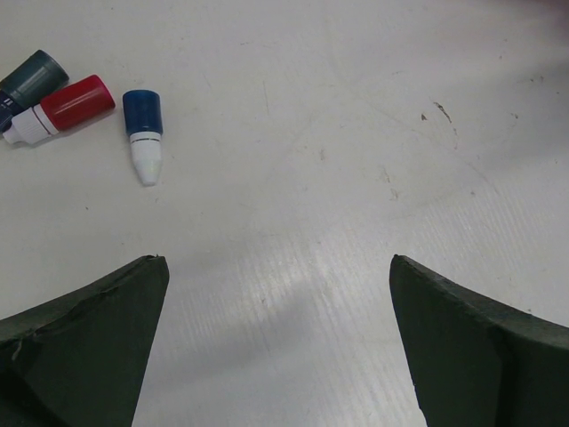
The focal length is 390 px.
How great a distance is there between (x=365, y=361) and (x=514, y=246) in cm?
12.6

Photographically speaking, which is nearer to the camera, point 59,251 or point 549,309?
point 59,251

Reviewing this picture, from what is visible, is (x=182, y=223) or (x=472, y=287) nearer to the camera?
(x=182, y=223)

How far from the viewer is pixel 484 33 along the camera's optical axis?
0.954ft

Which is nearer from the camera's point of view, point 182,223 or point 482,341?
point 482,341

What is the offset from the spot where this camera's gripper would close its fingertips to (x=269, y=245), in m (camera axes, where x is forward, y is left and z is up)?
(0.077, 0.005, 0.002)

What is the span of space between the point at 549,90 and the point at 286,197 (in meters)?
0.220

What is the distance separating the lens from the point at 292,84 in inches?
9.95

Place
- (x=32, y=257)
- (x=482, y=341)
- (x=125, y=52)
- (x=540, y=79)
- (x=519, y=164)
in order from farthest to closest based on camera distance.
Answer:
(x=540, y=79) > (x=519, y=164) > (x=125, y=52) > (x=32, y=257) > (x=482, y=341)

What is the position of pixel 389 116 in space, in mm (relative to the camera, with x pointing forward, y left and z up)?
(259, -70, 64)

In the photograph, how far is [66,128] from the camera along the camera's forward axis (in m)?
0.213

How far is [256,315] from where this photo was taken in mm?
215

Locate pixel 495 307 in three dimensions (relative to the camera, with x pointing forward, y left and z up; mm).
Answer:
(92, -51, -23)

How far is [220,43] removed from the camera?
251 millimetres

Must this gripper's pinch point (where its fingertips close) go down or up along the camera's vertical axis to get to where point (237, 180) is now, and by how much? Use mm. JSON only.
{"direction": "up", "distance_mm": 40}

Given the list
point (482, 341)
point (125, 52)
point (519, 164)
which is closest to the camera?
point (482, 341)

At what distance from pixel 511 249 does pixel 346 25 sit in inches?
7.41

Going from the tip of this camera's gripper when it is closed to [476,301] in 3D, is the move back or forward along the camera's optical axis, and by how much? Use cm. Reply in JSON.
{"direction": "back", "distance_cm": 5.3}

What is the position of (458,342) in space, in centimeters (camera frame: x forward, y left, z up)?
(9.2, -4.1, -3.1)

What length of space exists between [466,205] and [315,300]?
0.392 feet

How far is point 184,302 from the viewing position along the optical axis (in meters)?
0.210

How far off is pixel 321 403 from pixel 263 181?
13.0cm

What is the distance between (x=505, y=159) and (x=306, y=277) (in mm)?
164

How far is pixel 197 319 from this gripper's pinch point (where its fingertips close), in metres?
0.084

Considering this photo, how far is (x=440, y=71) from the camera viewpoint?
0.904 feet

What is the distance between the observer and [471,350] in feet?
0.280

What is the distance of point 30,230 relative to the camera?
0.206 meters
